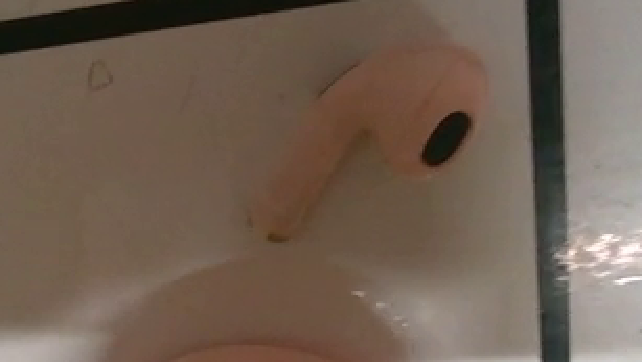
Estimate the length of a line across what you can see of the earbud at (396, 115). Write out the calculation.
Physical size ≈ 2.7 cm
Opposite edges: (277, 170), (487, 75)
Apparent size = √((487 − 277)² + (170 − 75)²) = 230 px
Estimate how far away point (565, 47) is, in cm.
9.4
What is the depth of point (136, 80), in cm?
9.8
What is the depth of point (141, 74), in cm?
9.8
